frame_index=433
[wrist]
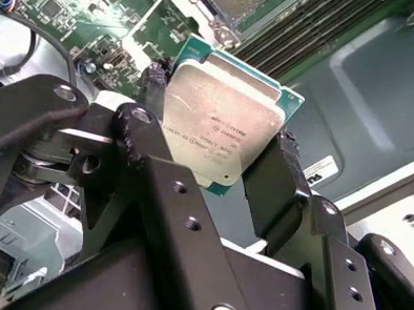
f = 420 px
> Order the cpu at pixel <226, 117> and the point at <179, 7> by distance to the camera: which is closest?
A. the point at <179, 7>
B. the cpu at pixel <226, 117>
B.
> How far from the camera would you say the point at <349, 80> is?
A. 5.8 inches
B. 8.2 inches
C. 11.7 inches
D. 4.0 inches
C.
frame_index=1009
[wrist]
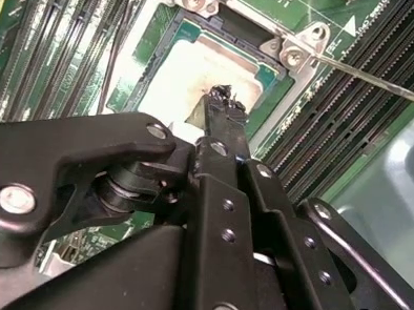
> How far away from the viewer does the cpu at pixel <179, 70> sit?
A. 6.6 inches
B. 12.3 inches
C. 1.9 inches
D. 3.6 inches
A.
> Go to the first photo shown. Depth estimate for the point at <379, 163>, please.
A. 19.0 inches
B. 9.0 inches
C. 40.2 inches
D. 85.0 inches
B.
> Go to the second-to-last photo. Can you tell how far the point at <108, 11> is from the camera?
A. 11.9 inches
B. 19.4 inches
A.
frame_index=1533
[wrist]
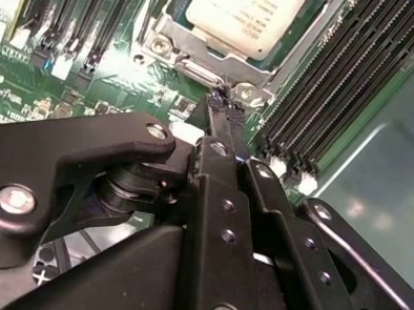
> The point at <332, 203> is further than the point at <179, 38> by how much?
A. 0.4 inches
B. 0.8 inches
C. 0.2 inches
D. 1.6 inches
D.
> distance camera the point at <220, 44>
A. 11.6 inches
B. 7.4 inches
B.
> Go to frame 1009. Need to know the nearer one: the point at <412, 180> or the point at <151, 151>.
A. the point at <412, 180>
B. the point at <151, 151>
B.
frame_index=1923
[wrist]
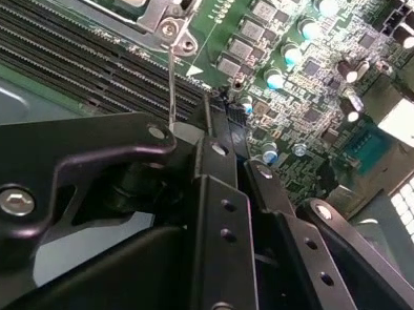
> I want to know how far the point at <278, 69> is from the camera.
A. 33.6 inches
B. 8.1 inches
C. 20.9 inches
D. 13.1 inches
B.
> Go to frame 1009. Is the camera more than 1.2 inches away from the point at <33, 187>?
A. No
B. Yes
B.
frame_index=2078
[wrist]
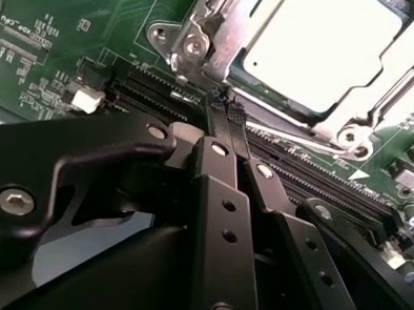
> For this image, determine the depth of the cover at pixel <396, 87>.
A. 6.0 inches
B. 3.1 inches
A.
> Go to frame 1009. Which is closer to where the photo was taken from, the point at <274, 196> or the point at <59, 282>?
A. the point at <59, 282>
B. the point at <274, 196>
A.
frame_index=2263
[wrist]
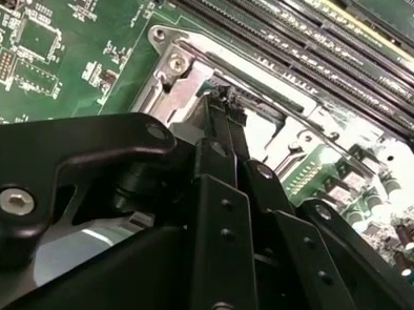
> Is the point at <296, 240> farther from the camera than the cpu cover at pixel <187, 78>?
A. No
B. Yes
A.
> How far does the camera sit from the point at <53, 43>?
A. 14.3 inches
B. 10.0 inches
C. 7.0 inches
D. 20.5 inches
C.
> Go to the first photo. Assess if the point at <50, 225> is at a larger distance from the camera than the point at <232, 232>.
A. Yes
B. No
A.
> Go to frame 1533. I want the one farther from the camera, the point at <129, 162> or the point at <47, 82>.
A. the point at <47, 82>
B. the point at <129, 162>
A.
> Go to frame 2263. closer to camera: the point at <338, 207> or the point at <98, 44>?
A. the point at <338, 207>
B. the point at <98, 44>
B.
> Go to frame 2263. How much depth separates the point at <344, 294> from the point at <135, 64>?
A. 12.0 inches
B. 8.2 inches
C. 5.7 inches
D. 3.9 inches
D.
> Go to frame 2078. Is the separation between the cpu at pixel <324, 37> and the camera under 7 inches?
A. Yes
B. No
A.
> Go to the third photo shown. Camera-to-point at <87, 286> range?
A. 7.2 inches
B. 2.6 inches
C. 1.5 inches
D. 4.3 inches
B.
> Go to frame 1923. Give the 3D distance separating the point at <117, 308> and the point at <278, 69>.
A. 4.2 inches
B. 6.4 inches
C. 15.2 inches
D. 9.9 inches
B.
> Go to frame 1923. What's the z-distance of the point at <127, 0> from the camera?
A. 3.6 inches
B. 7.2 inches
B.
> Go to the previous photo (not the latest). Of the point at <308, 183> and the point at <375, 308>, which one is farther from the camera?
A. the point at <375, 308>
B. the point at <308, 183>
B.
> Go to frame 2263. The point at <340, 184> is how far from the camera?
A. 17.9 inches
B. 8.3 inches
B.
